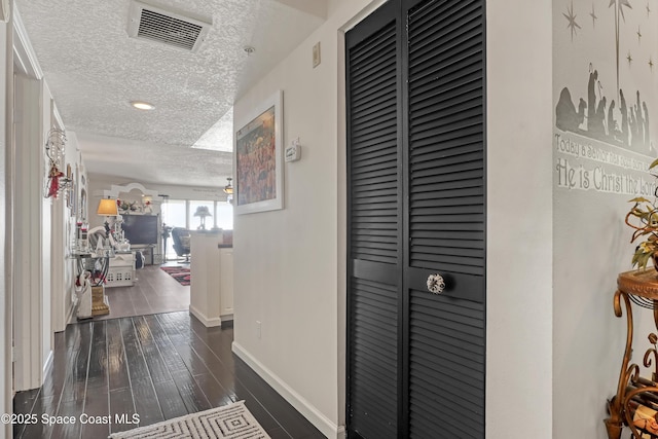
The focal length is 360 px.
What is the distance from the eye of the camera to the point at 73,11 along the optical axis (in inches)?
72.9

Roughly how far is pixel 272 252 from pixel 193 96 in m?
1.51

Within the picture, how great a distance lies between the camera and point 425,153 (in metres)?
1.42

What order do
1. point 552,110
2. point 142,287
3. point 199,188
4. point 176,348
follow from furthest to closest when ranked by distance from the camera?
point 199,188, point 142,287, point 176,348, point 552,110

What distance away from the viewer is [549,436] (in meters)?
1.00

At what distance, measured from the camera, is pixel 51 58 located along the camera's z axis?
2.35m

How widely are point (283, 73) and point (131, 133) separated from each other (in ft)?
8.70

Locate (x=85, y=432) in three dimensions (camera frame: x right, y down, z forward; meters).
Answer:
(-1.33, 1.16, 1.99)

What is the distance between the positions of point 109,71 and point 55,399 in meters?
2.22

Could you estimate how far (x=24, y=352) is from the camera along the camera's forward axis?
2480mm

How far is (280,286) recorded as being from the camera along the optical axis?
8.08 feet

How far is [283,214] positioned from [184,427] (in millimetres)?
1345

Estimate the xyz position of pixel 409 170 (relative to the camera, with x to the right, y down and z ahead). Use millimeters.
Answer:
(330, -202, 1489)

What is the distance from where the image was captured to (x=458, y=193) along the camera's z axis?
128cm

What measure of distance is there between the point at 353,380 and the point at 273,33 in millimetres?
1952

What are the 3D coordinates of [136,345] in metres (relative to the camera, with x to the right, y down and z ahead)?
(-1.79, 1.18, 3.39)

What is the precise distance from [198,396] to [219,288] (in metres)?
1.88

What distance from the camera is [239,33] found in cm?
207

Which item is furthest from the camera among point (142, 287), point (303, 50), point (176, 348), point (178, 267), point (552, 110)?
point (178, 267)

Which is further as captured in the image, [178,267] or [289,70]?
[178,267]

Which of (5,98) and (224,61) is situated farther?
(224,61)

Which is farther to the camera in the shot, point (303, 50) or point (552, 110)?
point (303, 50)

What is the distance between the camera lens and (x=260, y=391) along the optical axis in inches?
97.4
